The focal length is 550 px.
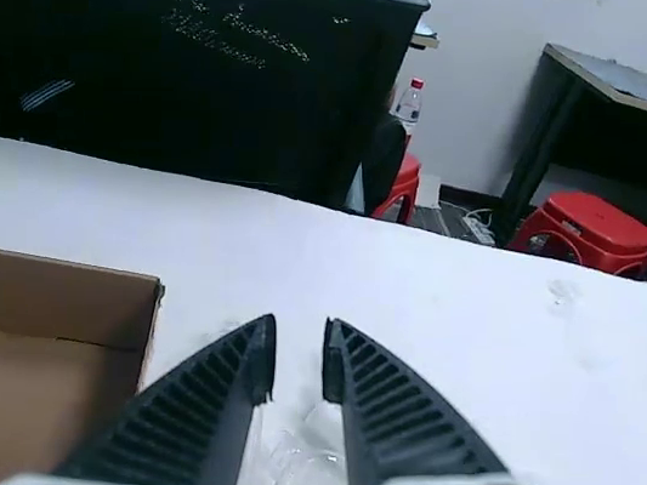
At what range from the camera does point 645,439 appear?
358mm

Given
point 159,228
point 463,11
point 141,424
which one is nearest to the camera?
point 141,424

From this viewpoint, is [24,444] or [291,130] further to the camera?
[291,130]

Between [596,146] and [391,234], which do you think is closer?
[391,234]

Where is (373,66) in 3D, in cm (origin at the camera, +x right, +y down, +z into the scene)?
(4.7, -16.6, 51.8)

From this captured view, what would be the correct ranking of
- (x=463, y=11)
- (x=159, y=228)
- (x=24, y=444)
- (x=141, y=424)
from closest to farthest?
(x=141, y=424), (x=24, y=444), (x=159, y=228), (x=463, y=11)

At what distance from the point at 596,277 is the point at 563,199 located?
3.992ft

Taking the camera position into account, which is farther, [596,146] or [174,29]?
[596,146]

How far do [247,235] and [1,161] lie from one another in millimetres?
201

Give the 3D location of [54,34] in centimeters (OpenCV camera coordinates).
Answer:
(-25.4, -19.6, 51.2)

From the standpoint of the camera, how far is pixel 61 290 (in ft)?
0.878

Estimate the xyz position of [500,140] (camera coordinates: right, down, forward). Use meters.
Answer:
(0.707, -0.410, 2.217)

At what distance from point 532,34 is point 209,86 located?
180.6 cm

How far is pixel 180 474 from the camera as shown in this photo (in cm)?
8.2

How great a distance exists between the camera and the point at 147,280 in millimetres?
267

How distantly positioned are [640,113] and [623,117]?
0.056 meters

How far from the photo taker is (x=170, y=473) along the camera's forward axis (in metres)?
0.082

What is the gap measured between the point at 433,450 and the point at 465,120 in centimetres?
220.7

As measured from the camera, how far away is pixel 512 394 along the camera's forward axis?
0.357 m

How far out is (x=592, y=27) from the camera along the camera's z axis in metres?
2.003

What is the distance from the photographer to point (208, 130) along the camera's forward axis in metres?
0.570

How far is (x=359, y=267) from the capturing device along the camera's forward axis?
1.416ft

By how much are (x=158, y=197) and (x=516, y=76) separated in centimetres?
194.1
